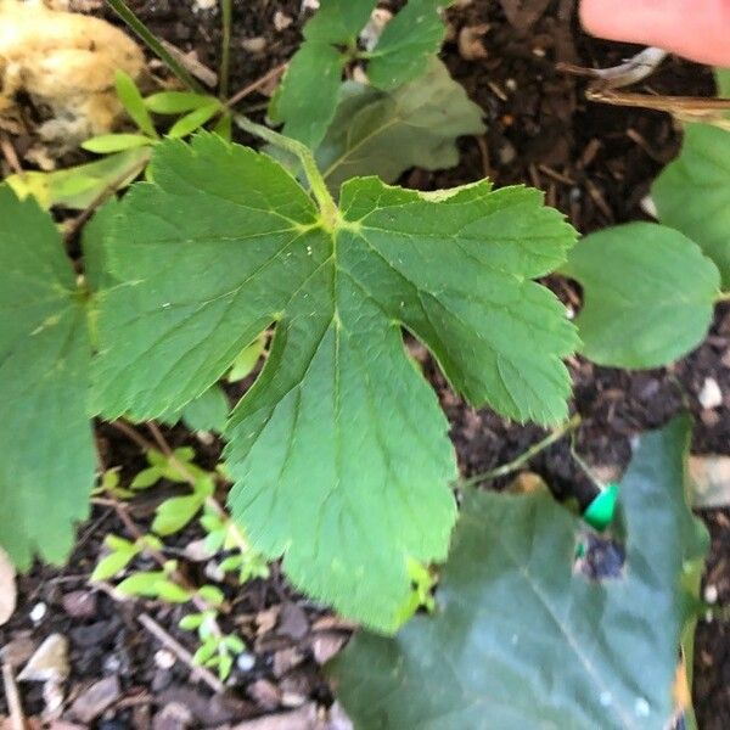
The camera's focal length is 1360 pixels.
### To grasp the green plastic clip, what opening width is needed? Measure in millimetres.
6 mm.

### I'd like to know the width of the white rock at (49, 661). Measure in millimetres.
9 mm.

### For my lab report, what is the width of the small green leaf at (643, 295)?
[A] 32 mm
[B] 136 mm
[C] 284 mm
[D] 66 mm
[A]

